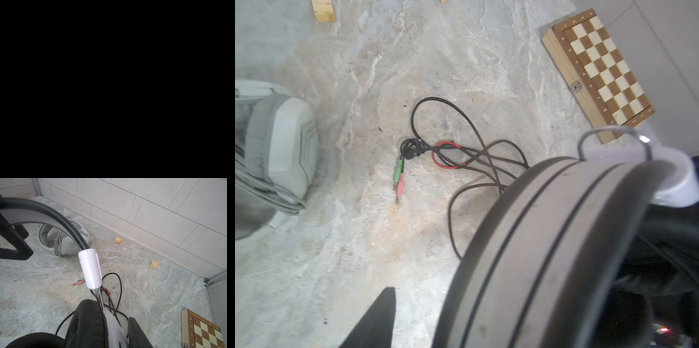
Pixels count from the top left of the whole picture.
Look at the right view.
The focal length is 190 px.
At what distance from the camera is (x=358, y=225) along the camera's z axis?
27.3 centimetres

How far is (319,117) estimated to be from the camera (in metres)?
0.29

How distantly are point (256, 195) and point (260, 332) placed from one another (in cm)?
17.9

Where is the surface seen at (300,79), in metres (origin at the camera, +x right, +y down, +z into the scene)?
(-0.269, -0.143, 0.289)

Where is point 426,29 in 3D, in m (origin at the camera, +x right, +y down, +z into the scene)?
(-0.079, -0.256, 0.376)

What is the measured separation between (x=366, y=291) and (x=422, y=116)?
0.28m

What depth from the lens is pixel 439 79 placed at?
0.36 m

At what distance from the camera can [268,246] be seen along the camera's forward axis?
0.760ft

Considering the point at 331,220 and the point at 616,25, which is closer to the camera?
the point at 331,220

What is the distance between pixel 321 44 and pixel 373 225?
29.9 cm

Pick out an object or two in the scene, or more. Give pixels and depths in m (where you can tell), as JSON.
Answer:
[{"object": "black cable", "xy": [442, 144]}, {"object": "white headphones", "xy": [276, 141], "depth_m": 0.181}]

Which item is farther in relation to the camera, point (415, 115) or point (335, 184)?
point (415, 115)

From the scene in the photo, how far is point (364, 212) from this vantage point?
279mm

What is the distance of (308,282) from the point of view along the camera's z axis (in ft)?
0.78

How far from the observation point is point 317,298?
0.24m

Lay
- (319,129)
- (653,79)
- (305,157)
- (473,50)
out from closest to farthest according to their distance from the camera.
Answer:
1. (305,157)
2. (319,129)
3. (473,50)
4. (653,79)

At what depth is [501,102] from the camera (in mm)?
394

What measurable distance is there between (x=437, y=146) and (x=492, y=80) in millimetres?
174
